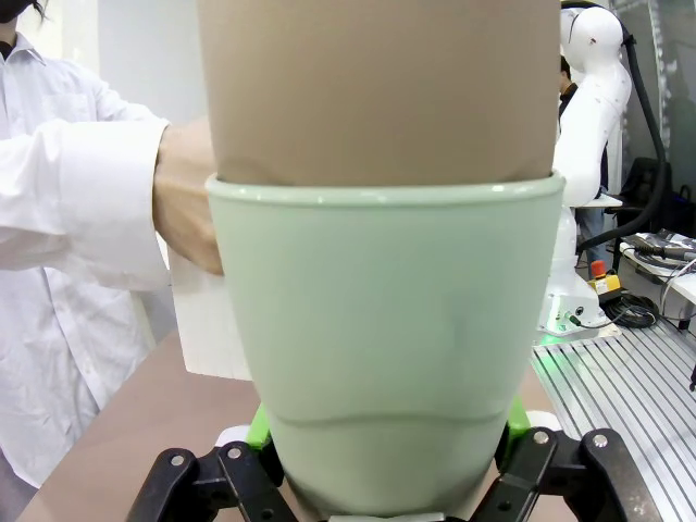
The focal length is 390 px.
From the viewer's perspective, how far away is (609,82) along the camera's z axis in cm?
58.1

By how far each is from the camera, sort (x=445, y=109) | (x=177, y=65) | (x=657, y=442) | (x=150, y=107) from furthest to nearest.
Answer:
(x=177, y=65) > (x=150, y=107) > (x=657, y=442) > (x=445, y=109)

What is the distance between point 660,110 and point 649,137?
0.963ft

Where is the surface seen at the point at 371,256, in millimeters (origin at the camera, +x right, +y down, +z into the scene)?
(3, -2, 59)

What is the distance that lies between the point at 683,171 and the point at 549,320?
2929 millimetres

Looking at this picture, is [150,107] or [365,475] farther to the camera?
[150,107]

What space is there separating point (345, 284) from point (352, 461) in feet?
0.14

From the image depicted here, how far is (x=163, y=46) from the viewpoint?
206.1 centimetres

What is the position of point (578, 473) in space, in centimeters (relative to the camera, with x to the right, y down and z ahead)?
(5.9, 5.3, 8.0)

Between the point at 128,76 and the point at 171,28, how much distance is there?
0.66m

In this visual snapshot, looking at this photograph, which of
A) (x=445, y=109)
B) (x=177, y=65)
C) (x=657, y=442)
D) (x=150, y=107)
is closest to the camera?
(x=445, y=109)

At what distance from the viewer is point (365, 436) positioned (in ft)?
0.25

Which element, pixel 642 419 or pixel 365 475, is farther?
pixel 642 419

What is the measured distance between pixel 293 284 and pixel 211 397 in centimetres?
50.0

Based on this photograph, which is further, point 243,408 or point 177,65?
point 177,65

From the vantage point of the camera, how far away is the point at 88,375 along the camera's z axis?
487 millimetres

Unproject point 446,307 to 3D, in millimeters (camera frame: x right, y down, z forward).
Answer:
(16, 6, 63)

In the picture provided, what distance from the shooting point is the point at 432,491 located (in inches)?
3.32

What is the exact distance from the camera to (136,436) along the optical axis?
0.42 metres

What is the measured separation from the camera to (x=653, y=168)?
2.04 m

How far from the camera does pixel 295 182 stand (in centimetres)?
6.1

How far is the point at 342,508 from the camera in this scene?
87mm

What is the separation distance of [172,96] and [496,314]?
2.71 meters
